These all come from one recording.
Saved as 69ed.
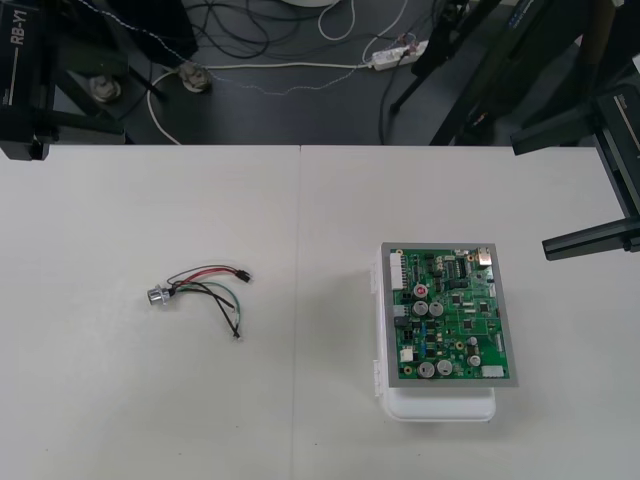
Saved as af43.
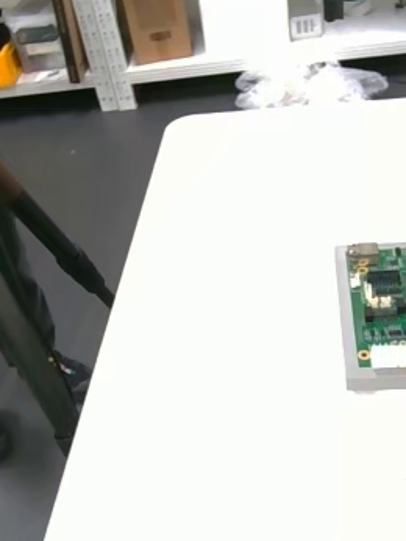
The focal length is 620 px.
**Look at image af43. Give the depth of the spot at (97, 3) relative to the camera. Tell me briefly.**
It's about 261.9 cm away.

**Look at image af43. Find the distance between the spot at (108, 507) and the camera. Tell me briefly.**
Approximately 56.2 cm.

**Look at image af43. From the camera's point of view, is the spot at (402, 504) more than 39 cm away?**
yes

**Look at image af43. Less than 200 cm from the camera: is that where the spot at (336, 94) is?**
no

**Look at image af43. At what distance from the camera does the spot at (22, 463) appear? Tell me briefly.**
I'd estimate 159.9 cm.

